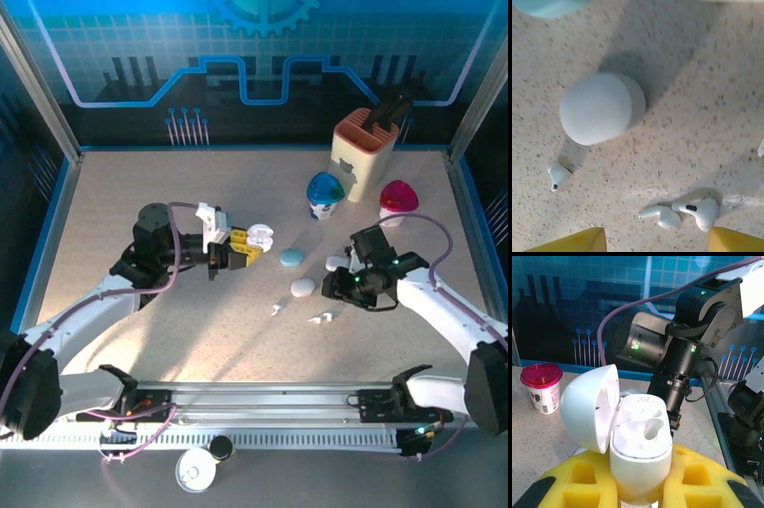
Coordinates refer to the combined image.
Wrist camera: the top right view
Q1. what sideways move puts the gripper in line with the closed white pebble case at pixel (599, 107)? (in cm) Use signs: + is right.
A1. -3.4

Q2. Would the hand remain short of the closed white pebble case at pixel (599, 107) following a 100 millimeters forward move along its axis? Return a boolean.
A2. False

